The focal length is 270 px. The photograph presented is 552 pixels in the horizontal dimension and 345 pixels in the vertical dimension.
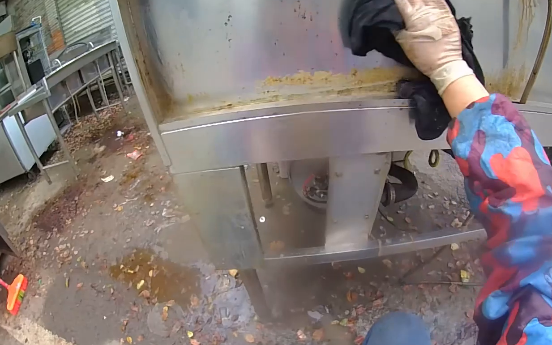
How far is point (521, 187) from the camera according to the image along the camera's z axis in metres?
0.193

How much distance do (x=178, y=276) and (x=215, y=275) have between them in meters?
0.177

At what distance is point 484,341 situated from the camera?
0.171 meters

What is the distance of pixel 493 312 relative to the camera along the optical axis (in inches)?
6.47

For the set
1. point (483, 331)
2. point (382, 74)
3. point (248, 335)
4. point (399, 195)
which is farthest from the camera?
point (248, 335)

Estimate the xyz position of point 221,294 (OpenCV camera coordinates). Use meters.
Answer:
(-0.224, 0.481, 0.995)

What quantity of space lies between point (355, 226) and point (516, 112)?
40.3cm

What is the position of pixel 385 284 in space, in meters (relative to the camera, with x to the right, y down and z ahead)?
(0.425, 0.435, 0.942)

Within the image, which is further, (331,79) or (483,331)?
(331,79)

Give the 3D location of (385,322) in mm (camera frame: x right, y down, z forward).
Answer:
(230, 317, 483)

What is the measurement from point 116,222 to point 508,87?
1.792 metres

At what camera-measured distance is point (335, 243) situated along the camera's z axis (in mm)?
588

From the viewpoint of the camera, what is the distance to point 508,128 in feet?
0.731

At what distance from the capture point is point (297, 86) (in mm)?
397

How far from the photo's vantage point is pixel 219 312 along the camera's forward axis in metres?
0.938

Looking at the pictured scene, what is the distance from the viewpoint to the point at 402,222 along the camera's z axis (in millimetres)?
1181

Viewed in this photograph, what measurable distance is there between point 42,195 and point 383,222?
2662 millimetres

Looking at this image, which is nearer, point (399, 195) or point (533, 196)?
point (533, 196)

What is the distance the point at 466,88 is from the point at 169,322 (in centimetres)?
115.2

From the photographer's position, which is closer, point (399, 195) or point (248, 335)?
point (399, 195)

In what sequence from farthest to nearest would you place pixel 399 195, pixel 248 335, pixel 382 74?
pixel 248 335 → pixel 399 195 → pixel 382 74

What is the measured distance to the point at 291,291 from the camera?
972 mm

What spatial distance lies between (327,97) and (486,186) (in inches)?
10.23
